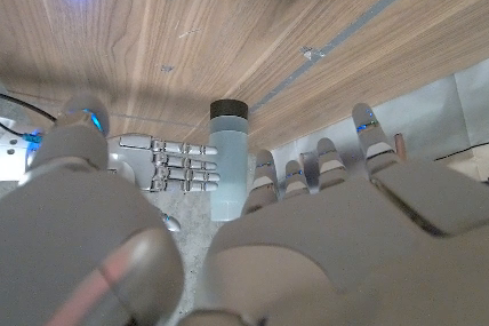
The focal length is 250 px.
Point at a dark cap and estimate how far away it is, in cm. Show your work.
Position in the image: (227, 110)
Opposite edges: (210, 109), (248, 109)
Span in pixels = 248 - 210 = 38 px
Physical span ≈ 8.5 cm
Distance = focal length · physical span / span in pixels = 250 · 8.5 / 38 = 55.9 cm
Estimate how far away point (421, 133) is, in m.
0.531
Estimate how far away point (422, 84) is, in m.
0.524
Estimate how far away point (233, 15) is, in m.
0.329
